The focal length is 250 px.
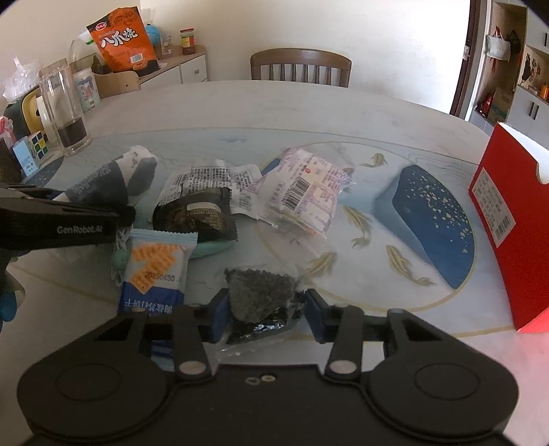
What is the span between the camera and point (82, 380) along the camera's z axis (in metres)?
0.041

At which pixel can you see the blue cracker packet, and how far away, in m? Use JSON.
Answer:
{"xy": [154, 271], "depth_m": 0.150}

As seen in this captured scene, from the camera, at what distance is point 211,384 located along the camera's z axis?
0.166 feet

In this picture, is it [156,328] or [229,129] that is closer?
[156,328]

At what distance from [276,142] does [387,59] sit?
3.482ft

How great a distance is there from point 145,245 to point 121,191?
0.160ft

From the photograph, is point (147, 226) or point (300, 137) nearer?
point (147, 226)

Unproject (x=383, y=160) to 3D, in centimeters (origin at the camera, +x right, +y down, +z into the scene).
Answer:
(14.8, -9.5, 29.8)

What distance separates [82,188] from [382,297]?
0.744ft

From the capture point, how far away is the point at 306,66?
3.197 feet

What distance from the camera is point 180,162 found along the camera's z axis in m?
0.291

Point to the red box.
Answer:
(508, 226)

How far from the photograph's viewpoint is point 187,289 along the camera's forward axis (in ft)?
0.576

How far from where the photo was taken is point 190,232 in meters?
0.177

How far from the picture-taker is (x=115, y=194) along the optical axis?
0.539 ft

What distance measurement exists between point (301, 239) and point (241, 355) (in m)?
0.107

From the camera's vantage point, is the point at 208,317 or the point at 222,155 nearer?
the point at 208,317

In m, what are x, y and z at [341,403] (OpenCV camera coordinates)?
(0.016, 0.036, 0.045)

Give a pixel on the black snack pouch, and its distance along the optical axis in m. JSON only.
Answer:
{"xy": [196, 214], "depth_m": 0.181}

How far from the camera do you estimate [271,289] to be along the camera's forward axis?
126 millimetres
